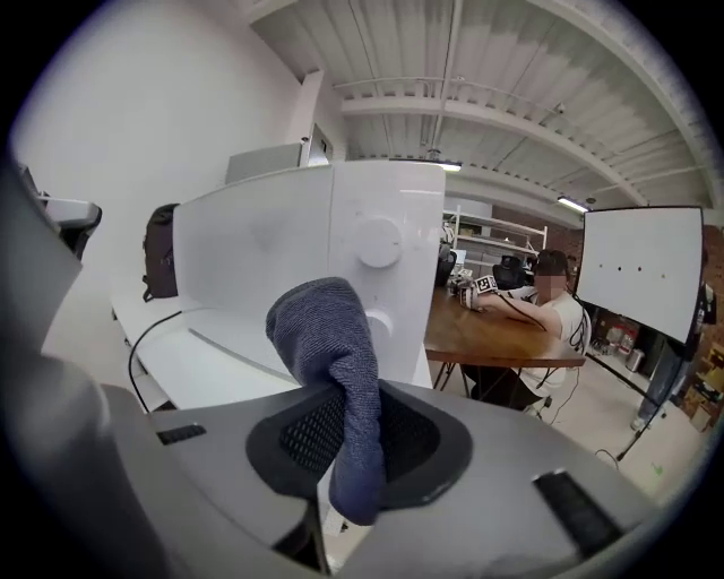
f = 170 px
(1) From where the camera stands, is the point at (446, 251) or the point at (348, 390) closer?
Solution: the point at (348, 390)
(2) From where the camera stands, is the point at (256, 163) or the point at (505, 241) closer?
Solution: the point at (256, 163)
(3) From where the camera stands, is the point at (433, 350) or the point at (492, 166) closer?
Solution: the point at (433, 350)
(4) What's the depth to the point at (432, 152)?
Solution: 1.96 m
